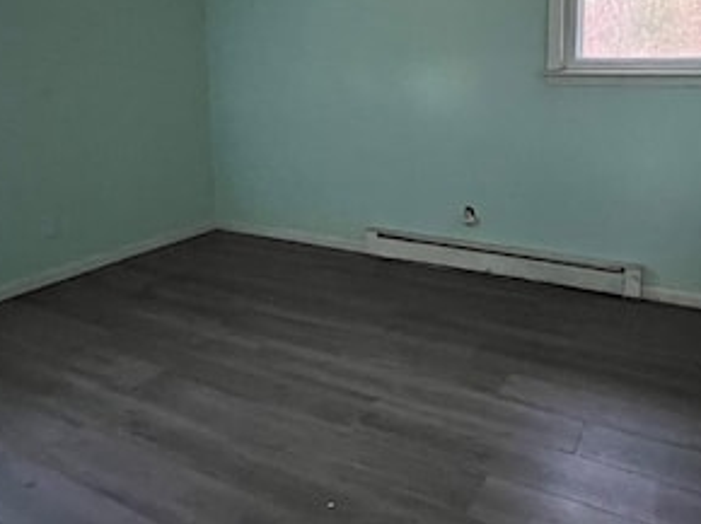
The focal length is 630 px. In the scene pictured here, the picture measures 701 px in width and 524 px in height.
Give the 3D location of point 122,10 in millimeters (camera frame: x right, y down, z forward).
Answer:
(-1354, -1507, 3582)

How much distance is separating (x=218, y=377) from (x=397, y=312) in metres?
0.91

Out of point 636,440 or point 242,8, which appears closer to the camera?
point 636,440

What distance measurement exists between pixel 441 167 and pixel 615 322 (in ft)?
4.13

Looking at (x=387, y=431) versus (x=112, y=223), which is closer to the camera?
(x=387, y=431)

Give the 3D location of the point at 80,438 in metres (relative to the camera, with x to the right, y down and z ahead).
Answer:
(-0.85, 0.53, 2.20)

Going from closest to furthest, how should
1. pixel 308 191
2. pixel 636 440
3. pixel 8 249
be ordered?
pixel 636 440 → pixel 8 249 → pixel 308 191

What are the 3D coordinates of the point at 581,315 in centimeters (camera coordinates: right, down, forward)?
(107, 22, 294)

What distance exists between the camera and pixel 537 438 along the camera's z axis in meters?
2.08

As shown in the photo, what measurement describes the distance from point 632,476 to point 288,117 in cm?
292

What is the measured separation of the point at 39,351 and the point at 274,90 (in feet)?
6.83

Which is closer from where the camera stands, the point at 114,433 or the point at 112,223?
the point at 114,433

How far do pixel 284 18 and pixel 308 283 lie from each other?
67.3 inches

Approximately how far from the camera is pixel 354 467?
2.00 meters

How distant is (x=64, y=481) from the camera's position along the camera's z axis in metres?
2.01

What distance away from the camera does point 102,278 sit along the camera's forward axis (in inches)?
143

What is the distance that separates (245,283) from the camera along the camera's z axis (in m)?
3.50

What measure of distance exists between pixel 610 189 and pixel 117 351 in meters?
2.39

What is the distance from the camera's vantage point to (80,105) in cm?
352

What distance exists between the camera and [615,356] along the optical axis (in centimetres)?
256

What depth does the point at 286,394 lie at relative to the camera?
239 cm

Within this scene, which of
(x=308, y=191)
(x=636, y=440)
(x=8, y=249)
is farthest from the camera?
(x=308, y=191)

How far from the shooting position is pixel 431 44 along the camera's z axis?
11.0ft
